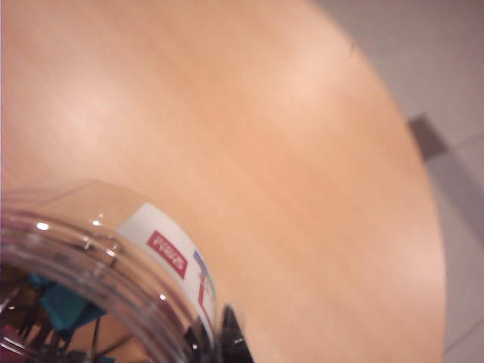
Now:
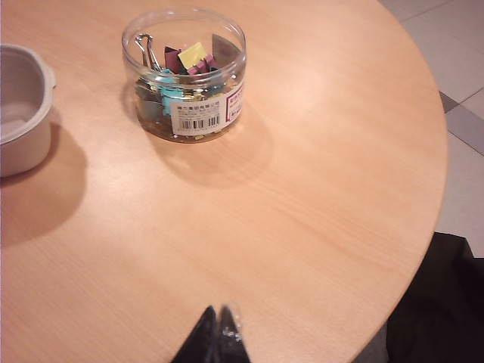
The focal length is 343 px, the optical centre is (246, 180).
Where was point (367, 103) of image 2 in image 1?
[370, 322]
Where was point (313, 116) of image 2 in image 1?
[307, 337]
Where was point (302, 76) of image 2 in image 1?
[307, 262]
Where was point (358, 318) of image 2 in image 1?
out of view
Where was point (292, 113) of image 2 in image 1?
[284, 328]
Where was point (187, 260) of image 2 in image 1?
out of view
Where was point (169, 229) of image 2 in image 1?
out of view
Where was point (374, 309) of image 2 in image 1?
out of view
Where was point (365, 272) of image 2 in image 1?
out of view
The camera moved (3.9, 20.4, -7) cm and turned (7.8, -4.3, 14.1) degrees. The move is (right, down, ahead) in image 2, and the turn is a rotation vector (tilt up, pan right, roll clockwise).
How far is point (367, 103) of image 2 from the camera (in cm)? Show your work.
In image 1: (370, 322)
Lens distortion: small
Corrected for the turn = (370, 322) rotated by (-7.8, 4.3, -14.1) degrees = (449, 344)
Parallax in y = 344 - 103 = 241 px
Pixels from centre = 344 - 180 = 164 px
Depth = (focal length * move down - pixels from centre * move ahead) / parallax = (343 * 20.4 - 164 * (-7)) / 241 = (6997.2 - (-1148)) / 241 = 8145.2 / 241 = 33.8 cm
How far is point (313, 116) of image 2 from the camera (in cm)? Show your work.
In image 1: (307, 337)
Lens distortion: small
Corrected for the turn = (307, 337) rotated by (-7.8, 4.3, -14.1) degrees = (386, 376)
Parallax in y = 376 - 116 = 260 px
Pixels from centre = 376 - 180 = 196 px
Depth = (focal length * move down - pixels from centre * move ahead) / parallax = (343 * 20.4 - 196 * (-7)) / 260 = (6997.2 - (-1372)) / 260 = 8369.2 / 260 = 32.2 cm
